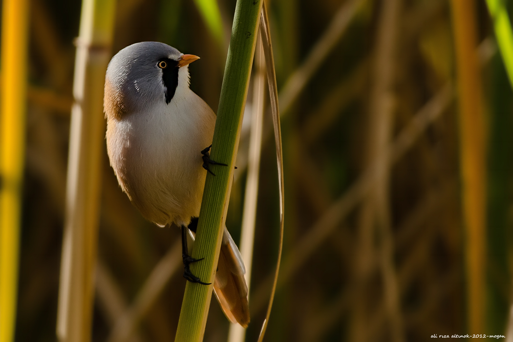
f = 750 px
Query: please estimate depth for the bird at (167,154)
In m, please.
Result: Its depth is about 0.296 metres.
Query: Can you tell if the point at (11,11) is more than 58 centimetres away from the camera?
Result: no
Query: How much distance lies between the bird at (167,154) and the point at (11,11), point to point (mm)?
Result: My estimate is 85 millimetres.
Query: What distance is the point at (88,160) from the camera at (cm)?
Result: Maybe 29.6 centimetres.
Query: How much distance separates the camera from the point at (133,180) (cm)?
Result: Close to 30.8 centimetres.
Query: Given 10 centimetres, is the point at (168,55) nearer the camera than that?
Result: no
